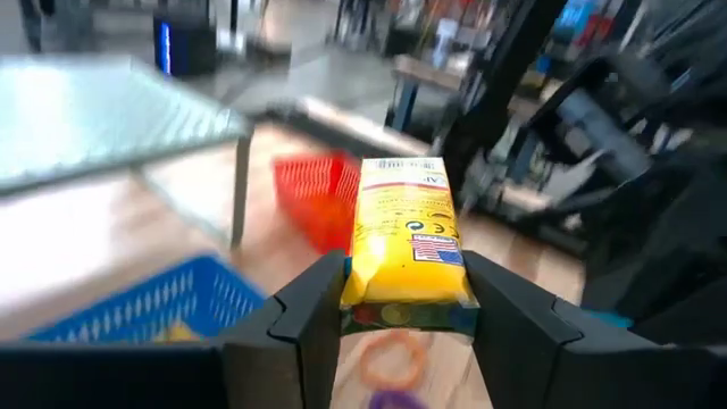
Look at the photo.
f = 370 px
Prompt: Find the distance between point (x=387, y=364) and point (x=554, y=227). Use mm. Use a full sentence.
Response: Taking depth into account, point (x=387, y=364) and point (x=554, y=227) are 368 mm apart.

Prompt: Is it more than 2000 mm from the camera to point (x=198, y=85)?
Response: yes

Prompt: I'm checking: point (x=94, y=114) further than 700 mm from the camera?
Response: no

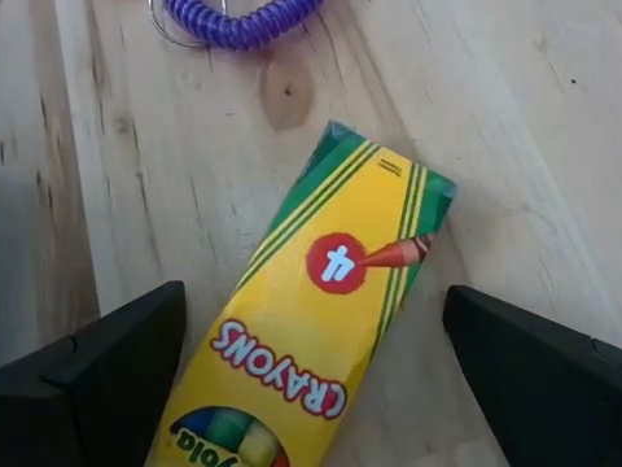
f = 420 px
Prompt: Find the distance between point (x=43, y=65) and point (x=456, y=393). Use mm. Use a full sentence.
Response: Taking depth into account, point (x=43, y=65) and point (x=456, y=393) are 153 mm apart.

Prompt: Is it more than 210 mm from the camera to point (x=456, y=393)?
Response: no

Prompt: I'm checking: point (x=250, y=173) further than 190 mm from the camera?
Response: no

